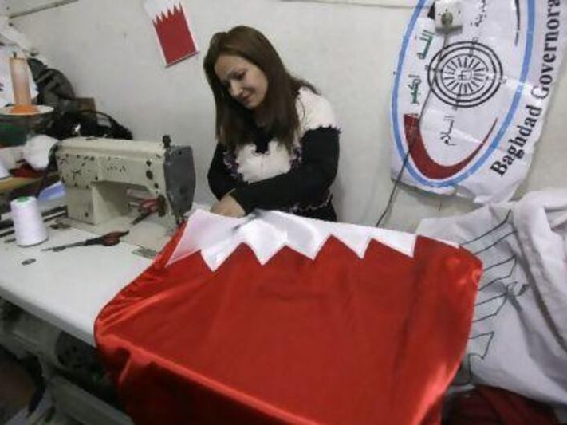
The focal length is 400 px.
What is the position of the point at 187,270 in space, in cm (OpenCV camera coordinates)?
(-21, 13, 87)

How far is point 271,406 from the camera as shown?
570 millimetres

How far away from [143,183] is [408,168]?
2.74ft

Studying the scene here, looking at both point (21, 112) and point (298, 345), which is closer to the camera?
point (298, 345)

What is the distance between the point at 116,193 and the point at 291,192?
1.98 feet

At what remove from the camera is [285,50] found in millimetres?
1463

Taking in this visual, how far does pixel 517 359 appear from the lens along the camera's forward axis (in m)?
0.74

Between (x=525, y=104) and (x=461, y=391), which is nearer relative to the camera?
(x=461, y=391)

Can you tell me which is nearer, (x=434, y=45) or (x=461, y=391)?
(x=461, y=391)

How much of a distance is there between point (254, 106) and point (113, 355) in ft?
2.77

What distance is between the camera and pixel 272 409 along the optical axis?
57cm

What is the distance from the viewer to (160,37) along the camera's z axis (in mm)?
1746

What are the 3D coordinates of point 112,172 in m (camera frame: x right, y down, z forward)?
(-0.50, -0.12, 1.17)

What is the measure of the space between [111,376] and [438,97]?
114cm

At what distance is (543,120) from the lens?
1.11m

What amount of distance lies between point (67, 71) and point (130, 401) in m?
2.04

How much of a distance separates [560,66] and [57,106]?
2.14 meters

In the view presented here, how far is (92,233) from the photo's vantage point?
4.09 ft

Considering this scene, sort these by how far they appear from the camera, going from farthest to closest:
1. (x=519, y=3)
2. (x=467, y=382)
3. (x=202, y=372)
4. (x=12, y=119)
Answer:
(x=12, y=119), (x=519, y=3), (x=467, y=382), (x=202, y=372)

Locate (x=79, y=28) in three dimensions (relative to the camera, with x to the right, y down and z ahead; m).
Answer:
(-1.03, -0.93, 2.01)

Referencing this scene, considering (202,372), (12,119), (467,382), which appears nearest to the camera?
(202,372)

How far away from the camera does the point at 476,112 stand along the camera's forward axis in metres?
1.18

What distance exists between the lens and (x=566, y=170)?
1.13 meters
